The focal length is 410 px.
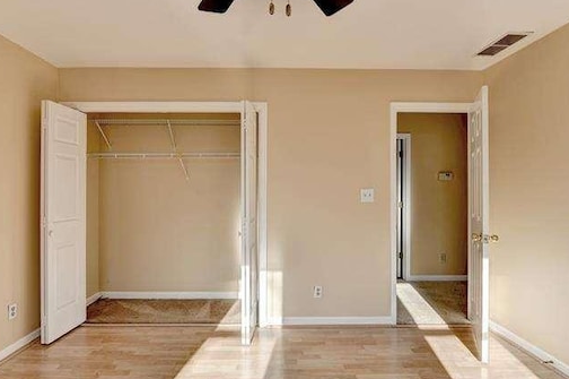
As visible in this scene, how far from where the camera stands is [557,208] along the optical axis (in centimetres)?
289

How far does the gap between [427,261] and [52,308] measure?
14.8ft

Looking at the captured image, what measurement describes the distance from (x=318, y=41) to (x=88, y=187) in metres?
2.97

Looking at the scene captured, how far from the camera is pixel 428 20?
278cm

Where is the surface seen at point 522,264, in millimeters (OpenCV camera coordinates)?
(1916, 601, 3293)

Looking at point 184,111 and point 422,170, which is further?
point 422,170

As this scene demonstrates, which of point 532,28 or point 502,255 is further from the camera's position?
point 502,255

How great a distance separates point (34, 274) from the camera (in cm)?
348

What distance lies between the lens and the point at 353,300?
151 inches

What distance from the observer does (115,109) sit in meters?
3.85

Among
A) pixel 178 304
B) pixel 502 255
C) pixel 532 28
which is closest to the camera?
pixel 532 28

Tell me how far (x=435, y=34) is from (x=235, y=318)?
10.0 ft

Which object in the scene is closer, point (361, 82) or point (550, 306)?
point (550, 306)

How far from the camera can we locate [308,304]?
384cm

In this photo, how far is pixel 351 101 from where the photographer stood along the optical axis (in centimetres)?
386

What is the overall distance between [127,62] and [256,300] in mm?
2439

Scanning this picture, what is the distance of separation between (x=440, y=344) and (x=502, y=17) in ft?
8.14

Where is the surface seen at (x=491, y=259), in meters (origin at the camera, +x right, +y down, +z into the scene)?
(1.87, 0.63, 3.70)

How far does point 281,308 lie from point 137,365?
1351 mm

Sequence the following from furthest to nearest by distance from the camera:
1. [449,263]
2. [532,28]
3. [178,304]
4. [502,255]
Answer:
[449,263] > [178,304] > [502,255] > [532,28]

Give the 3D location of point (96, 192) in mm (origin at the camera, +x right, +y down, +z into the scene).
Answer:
(-2137, 39, 4753)

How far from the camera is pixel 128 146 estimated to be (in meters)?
4.80

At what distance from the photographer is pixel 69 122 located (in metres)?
3.64
